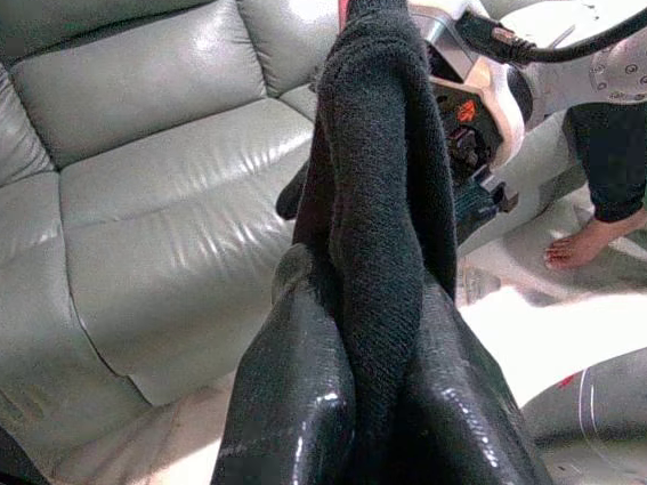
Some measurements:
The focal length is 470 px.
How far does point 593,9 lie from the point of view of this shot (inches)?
9.9 inches
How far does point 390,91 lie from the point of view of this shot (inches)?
2.7 inches
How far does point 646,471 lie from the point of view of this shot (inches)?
13.1 inches
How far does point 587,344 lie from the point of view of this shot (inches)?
40.7 inches
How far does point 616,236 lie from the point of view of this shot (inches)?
43.5 inches
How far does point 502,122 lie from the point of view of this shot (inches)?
9.3 inches
